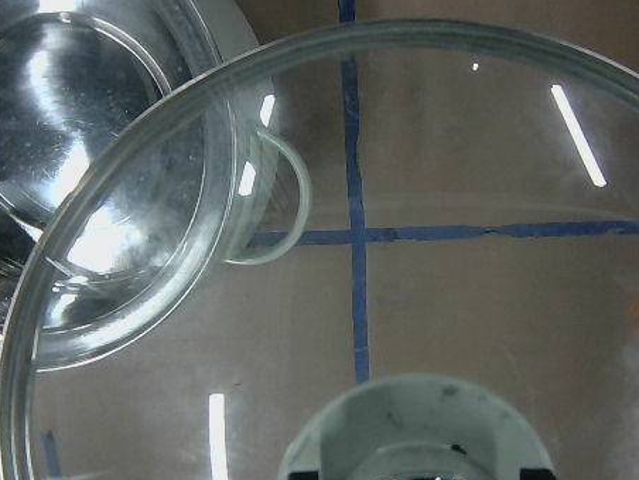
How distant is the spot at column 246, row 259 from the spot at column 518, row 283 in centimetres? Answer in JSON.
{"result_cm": 21.1}
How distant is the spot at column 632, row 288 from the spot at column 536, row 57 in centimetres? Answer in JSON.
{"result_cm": 31.2}
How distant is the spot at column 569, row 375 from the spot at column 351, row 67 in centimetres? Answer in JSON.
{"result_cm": 26.6}
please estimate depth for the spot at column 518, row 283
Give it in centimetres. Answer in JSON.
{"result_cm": 45.4}
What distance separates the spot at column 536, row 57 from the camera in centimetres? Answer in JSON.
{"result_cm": 18.6}
